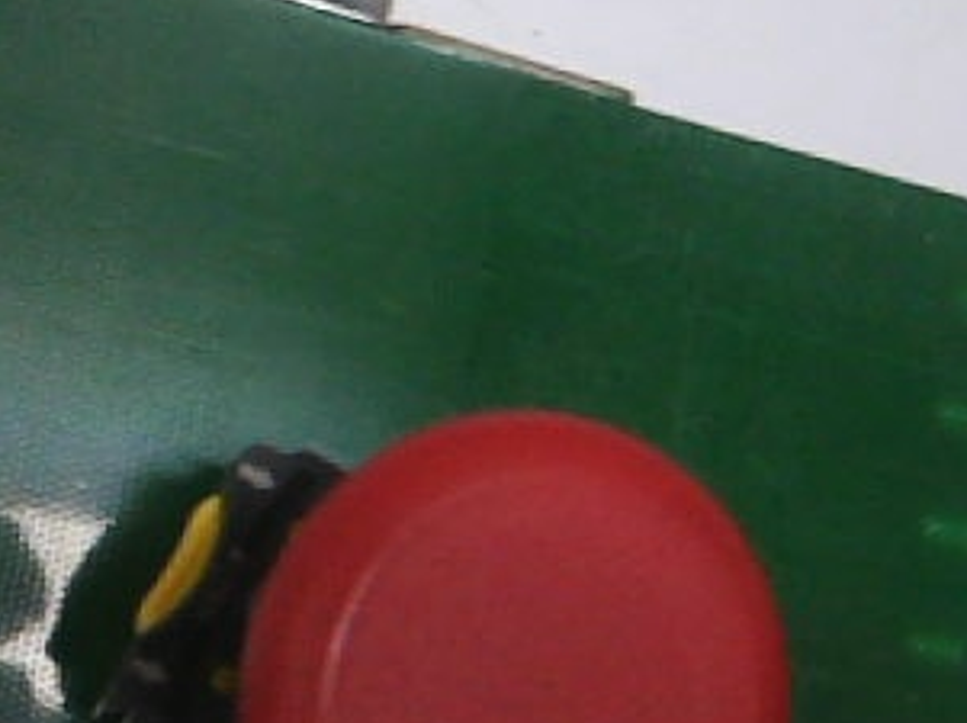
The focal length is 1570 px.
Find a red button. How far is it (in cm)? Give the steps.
Location: (515, 705)
Edges: (239, 711), (788, 711)
Size in the image = 788 − 239 = 549 px
Actual size ≈ 4.0 cm
Depth = focal length × actual size / size in the image = 1570 × 4.0 / 549 = 11.4 cm
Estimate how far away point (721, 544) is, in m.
0.12
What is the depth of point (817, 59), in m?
0.29
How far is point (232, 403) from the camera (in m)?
0.17
